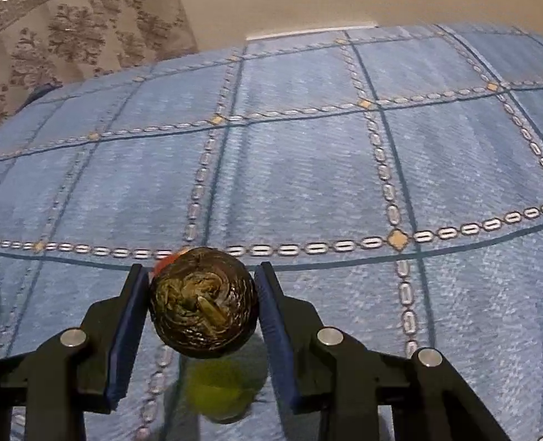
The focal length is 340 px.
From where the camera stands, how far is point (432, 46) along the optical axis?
29.6cm

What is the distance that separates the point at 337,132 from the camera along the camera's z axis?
0.242m

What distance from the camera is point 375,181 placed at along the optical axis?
208 mm

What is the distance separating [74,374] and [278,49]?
369 mm

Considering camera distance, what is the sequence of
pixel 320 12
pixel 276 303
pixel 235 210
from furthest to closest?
pixel 320 12 > pixel 235 210 > pixel 276 303

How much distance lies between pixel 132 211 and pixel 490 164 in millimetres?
252

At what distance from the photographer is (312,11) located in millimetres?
844

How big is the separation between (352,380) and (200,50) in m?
1.087

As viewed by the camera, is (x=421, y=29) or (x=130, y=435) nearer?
(x=130, y=435)

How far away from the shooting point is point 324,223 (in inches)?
7.82

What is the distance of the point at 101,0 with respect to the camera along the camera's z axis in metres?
0.630

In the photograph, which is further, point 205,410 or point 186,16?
point 186,16

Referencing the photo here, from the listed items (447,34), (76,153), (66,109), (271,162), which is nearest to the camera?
(271,162)

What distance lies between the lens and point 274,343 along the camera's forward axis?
9.1 cm

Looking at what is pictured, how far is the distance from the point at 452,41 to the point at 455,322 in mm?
295

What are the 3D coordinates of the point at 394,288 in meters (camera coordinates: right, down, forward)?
(0.065, 0.036, 0.168)

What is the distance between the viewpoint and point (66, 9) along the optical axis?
458 millimetres

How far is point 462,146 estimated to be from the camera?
0.209 m

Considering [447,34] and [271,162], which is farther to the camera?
[447,34]

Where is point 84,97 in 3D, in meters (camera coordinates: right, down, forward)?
(-0.232, -0.154, 0.364)

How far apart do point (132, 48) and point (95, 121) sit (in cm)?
62.4

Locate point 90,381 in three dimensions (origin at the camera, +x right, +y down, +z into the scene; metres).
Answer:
(-0.039, 0.039, 0.064)

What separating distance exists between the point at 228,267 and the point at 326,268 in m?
0.081
